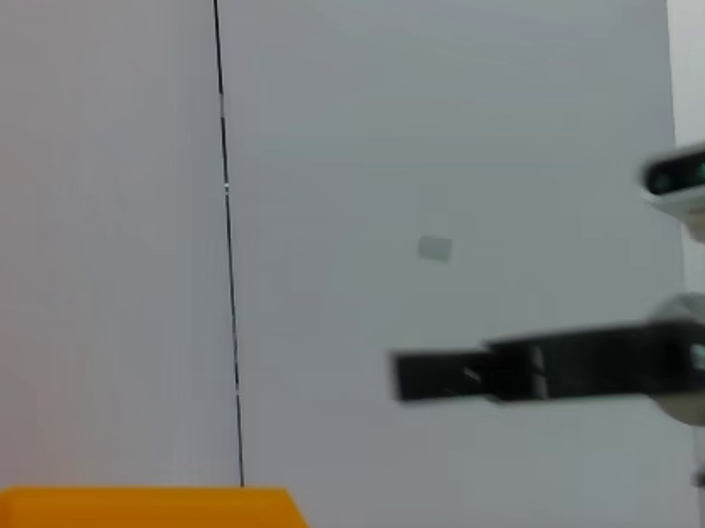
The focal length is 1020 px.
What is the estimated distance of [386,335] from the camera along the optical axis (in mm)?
907

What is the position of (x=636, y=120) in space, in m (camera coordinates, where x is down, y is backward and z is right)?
(-0.118, -0.845, 0.233)

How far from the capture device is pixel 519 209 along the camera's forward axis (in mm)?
872

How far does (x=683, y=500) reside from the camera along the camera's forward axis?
0.824 metres

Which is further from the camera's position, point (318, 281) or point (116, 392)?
point (318, 281)

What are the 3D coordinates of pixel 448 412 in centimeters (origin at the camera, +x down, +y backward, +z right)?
(12.9, -88.6, 8.3)

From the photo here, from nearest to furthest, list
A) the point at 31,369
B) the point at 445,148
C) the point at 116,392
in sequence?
the point at 31,369 → the point at 116,392 → the point at 445,148

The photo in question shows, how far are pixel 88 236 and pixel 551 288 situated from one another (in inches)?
14.92

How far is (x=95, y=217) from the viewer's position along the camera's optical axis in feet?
2.579

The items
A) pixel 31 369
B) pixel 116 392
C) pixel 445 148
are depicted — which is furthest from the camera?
pixel 445 148

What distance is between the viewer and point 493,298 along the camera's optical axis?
34.53 inches

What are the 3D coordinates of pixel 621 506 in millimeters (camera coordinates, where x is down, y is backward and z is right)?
(199, -839, 219)

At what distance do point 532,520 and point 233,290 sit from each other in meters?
0.339

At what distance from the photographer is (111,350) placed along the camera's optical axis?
79.0 centimetres

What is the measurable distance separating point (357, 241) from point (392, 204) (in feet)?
0.152

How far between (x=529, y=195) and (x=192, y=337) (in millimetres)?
316

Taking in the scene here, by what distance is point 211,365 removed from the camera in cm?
92.2

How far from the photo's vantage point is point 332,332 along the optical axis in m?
0.923

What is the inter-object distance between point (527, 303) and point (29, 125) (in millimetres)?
422

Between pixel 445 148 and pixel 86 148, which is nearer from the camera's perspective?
pixel 86 148

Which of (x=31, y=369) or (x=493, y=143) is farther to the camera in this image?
(x=493, y=143)

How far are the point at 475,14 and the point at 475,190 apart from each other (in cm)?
15.2

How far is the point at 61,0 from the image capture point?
30.33 inches
